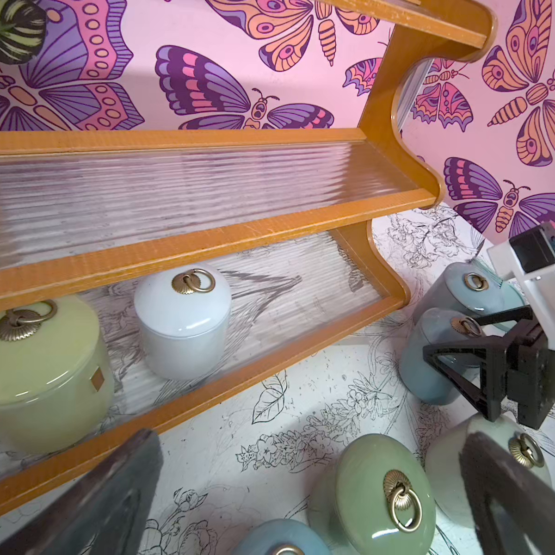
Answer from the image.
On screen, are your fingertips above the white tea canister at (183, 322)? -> no
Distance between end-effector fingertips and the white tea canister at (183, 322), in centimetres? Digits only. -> 17.3
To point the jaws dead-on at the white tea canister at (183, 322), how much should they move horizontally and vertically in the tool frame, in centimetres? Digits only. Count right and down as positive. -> [-9.9, 5.1]
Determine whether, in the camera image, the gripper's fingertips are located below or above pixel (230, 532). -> above
